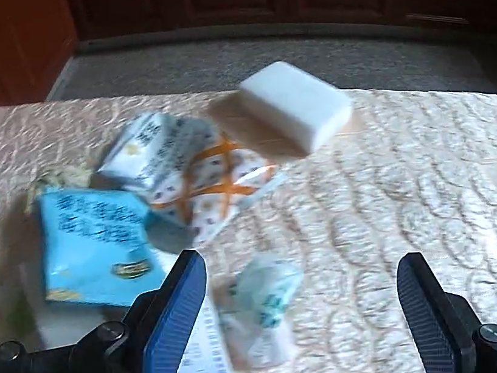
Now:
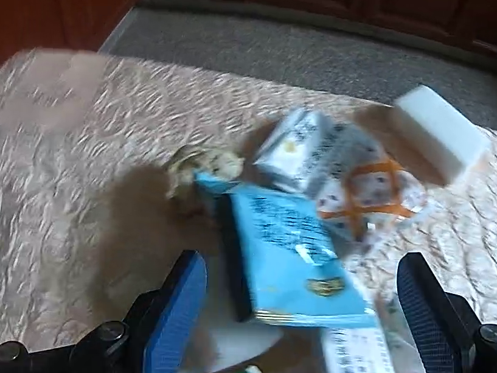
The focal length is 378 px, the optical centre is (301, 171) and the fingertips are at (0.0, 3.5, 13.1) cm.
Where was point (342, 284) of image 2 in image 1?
[148, 265]
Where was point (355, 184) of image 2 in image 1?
[193, 172]
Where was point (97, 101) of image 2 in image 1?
out of view
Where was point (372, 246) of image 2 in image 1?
[203, 228]
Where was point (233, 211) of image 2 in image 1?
[41, 211]
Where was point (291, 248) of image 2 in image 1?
[101, 237]
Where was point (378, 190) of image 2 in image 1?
[212, 173]
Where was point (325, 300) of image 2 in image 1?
[130, 282]
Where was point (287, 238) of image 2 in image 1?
[96, 228]
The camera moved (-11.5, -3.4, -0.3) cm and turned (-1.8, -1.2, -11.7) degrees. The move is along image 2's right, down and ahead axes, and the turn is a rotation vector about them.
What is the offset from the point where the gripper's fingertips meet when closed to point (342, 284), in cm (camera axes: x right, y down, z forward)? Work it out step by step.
Same point in image 1: (148, 265)
Lens distortion: too large to triangulate
Depth by eye ≈ 20.5 cm
Right of the camera ≈ 2.3 cm
Down from the camera ≈ 6.4 cm
Offset = (right, down, depth) - fingertips = (2.3, 6.4, 20.5) - (0.0, 3.5, 13.1) = (2.3, 2.9, 7.4) cm
Between the fingers? no
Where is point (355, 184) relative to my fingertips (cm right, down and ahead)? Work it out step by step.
Same point in image 1: (193, 172)
Lens distortion: small
With the camera's turn undone = (193, 172) rotated by (1.8, 1.2, 11.7) degrees = (205, 139)
Disparity in x = 205 - 355 = -150 px
Pixels from centre = 205 - 301 = -96 px
Depth = (focal length * move right - pixels from centre * move ahead) / disparity = (378 * (-11.5) - (-96) * (-0.3)) / (-150) = (-4347 - 28.8) / (-150) = -4375.8 / (-150) = 29.2 cm
Right of the camera = (x - centre x) * depth / focal length = (355 - 301) * 29.2 / 378 = 4.2 cm
Down from the camera = (y - centre y) * depth / focal length = (184 - 171) * 29.2 / 378 = 1.0 cm
Offset = (right, down, depth) - fingertips = (4.2, 1.0, 29.2) - (0.0, 3.5, 13.1) = (4.2, -2.5, 16.1) cm
Between the fingers? no
